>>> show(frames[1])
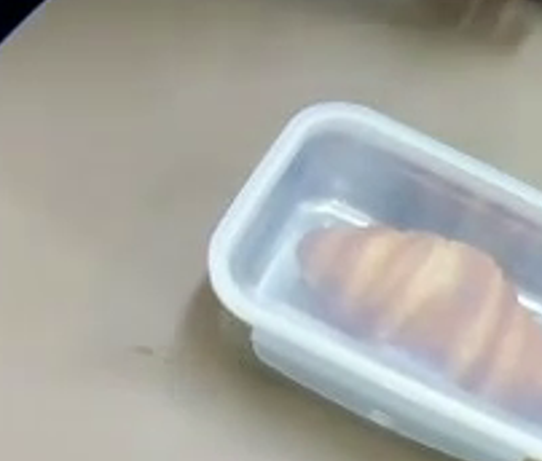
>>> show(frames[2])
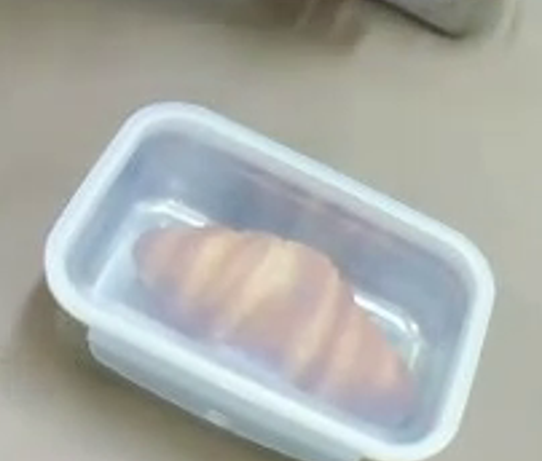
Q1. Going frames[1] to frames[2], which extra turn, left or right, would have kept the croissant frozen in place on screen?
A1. left

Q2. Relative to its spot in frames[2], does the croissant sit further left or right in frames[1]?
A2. right

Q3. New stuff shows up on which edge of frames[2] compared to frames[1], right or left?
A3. right

